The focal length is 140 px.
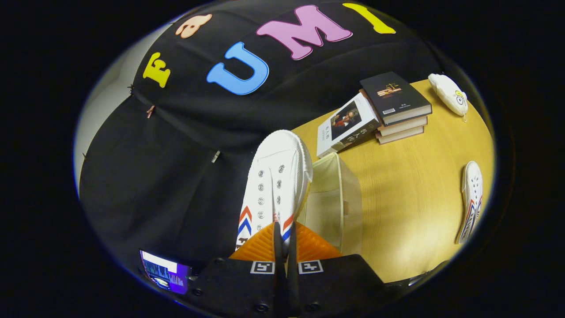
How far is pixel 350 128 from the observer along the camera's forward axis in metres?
0.413

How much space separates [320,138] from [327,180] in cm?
24.1

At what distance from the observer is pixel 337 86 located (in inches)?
23.84

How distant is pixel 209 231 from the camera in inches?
33.49

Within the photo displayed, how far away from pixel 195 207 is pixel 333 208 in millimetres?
924

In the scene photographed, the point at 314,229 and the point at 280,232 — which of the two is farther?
the point at 314,229

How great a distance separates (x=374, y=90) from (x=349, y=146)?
0.856ft

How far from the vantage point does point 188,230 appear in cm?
74.1

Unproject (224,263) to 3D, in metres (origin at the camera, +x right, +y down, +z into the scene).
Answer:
(-0.036, 0.066, 0.060)

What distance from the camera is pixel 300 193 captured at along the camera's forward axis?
0.455 ft

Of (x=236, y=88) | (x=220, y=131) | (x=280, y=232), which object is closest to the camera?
(x=280, y=232)

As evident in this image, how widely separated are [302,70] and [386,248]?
845 mm

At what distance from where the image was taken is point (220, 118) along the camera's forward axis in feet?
2.810

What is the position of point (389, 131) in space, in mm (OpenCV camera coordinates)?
(305, -113, 337)

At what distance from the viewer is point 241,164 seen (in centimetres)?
119.4

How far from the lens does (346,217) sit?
233mm

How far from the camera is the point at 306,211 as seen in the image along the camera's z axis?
499 millimetres

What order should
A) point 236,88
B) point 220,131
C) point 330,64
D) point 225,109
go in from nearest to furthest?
point 330,64 < point 236,88 < point 225,109 < point 220,131

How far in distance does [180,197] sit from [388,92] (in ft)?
4.205

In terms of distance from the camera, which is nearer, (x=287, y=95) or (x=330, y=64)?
(x=330, y=64)

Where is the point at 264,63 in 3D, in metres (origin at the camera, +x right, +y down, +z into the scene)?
(-0.107, -0.565, 0.530)

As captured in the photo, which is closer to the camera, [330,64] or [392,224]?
[392,224]

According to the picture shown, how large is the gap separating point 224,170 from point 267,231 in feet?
3.609
